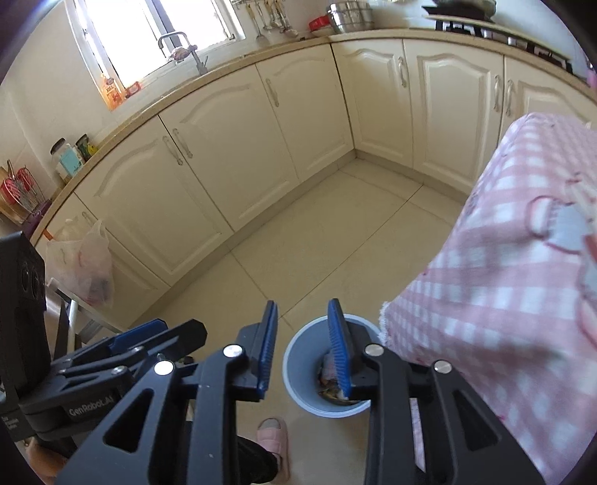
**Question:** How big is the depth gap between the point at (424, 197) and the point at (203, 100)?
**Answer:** Approx. 34.3 centimetres

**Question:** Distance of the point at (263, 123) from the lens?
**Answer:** Approx. 86.7 centimetres

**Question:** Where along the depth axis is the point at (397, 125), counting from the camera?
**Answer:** Approx. 91.4 centimetres

